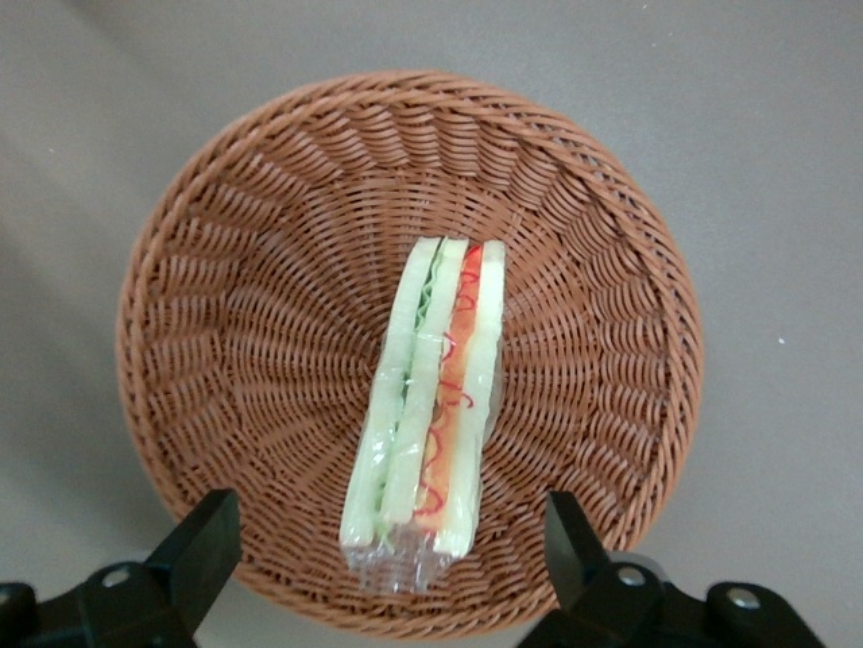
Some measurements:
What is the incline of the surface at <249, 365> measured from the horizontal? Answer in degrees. 4
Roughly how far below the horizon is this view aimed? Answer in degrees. 78
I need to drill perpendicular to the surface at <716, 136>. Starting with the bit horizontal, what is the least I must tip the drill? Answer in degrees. 90
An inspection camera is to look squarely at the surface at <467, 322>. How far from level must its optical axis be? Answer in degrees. 49
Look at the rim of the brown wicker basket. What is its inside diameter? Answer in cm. 27.3
